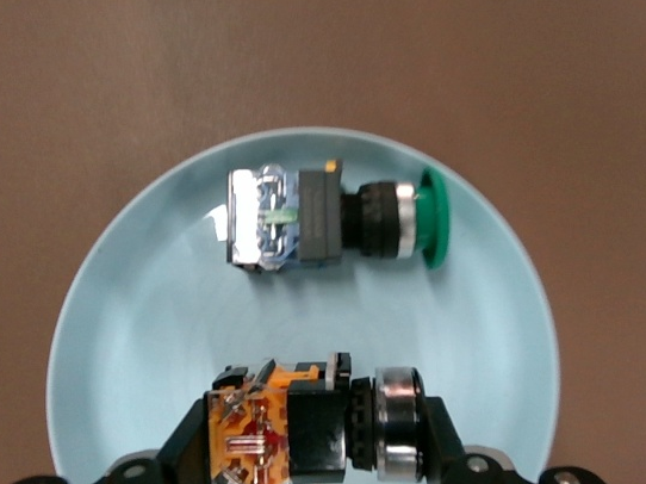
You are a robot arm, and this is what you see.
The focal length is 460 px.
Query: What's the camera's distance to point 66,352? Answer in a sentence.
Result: The camera's distance to point 66,352 comes out to 0.17 m.
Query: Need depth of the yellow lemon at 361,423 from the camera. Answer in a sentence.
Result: No yellow lemon in view, so I can't say.
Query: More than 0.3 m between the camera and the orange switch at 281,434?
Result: No
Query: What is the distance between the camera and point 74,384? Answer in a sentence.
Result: Point 74,384 has a depth from the camera of 0.17 m.
